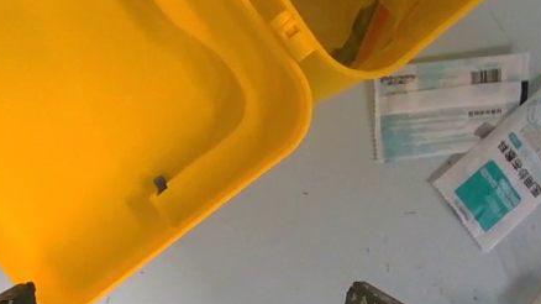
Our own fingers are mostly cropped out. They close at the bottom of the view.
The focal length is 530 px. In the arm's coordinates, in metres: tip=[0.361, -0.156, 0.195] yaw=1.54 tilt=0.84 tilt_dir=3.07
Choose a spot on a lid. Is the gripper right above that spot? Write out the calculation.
Lid: at (73, 73)
Where the gripper would land: (179, 249)
Offset right in the image ≈ -0.051 m
Offset up in the image ≈ 0.087 m
Image right, in the arm's axes = (cos(yaw), sin(yaw)) = (cos(1.54), sin(1.54)) = (0.031, 1.000)
Image up, in the arm's axes = (-sin(yaw), cos(yaw)) = (-1.000, 0.031)
Move = offset right * image right + offset up * image up = -0.051 * (0.031, 1.000) + 0.087 * (-1.000, 0.031) = (-0.089, -0.048) m
New position = tip + move = (0.361, -0.156) + (-0.089, -0.048) = (0.272, -0.204) m
Distance to move = sqrt((-0.089)^2 + (-0.048)^2) = 0.101 m
Lined up (within 0.02 m)? 0.101 >= 0.02, so no
